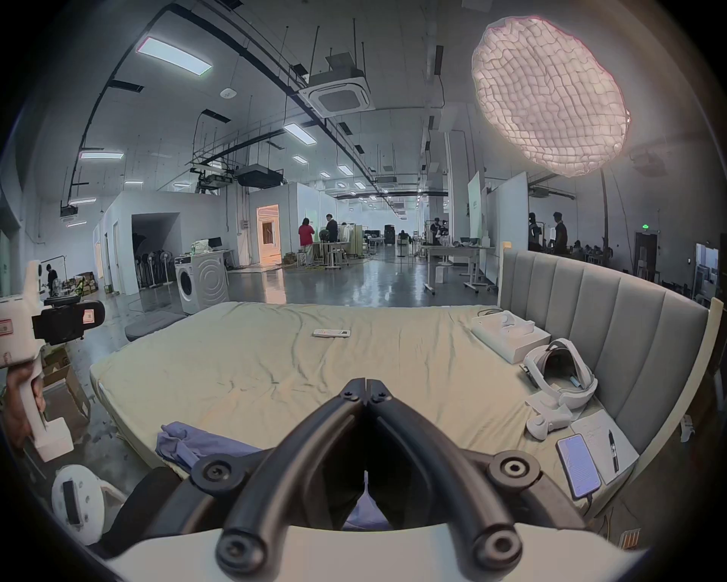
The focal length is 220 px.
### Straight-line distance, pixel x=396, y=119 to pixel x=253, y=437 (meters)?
~8.00 metres.

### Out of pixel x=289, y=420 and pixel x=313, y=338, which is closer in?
Pixel x=289, y=420.

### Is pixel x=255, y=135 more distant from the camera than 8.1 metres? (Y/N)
N.

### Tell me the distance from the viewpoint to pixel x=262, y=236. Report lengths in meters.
~7.57 metres.

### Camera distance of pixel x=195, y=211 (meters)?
~5.64 metres.

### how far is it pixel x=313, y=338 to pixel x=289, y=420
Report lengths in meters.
~0.45 metres.

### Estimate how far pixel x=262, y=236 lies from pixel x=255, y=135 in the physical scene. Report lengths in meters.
~3.79 metres.

